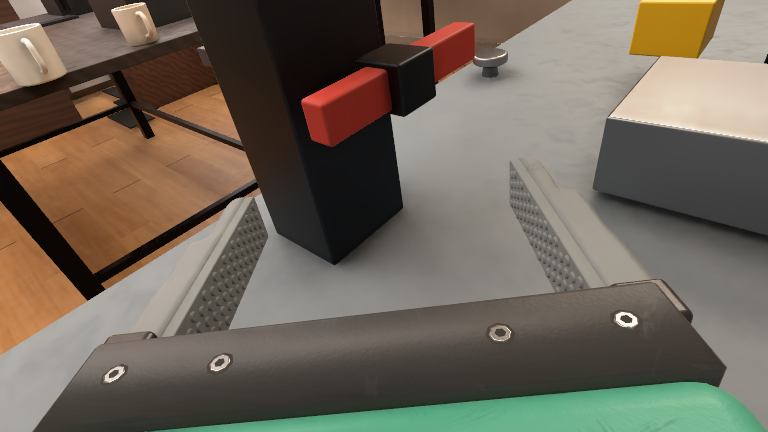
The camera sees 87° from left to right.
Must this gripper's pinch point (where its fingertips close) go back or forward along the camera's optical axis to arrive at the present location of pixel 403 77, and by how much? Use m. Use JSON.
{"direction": "forward", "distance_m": 0.039}

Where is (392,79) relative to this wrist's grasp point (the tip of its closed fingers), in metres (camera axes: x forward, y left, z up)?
(0.041, -0.005, 0.062)

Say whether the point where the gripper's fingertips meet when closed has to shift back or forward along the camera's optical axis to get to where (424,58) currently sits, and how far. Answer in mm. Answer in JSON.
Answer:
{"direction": "forward", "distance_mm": 47}

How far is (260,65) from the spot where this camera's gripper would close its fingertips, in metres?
0.108

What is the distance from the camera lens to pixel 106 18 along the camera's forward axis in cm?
130.7

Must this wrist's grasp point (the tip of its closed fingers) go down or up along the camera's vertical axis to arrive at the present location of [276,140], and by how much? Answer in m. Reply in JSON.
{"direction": "up", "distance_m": 0.039}

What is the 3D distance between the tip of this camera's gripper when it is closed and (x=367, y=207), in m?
0.133

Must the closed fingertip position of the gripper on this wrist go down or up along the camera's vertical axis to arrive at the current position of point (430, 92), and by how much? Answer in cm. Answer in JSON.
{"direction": "up", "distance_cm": 6.1}

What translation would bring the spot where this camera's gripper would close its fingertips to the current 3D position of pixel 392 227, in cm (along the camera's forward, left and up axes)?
(15.2, -0.7, -1.5)

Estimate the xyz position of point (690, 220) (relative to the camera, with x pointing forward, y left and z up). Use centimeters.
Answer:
(27.8, -20.8, -0.3)

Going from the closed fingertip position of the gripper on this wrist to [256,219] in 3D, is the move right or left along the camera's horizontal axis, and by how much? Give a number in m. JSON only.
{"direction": "left", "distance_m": 0.050}

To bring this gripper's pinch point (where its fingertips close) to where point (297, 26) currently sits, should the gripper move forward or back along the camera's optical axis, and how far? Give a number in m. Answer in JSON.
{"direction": "forward", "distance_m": 0.043}

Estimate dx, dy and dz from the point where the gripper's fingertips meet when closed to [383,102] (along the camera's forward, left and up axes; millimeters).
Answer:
(46, 0, 52)

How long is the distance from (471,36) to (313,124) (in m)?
0.125

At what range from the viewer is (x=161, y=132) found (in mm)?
2567

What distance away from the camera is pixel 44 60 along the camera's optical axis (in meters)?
0.847

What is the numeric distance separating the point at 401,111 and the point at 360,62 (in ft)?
0.110

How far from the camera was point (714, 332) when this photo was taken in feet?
0.694

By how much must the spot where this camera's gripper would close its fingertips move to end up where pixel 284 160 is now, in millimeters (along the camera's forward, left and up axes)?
(89, 61, 28)
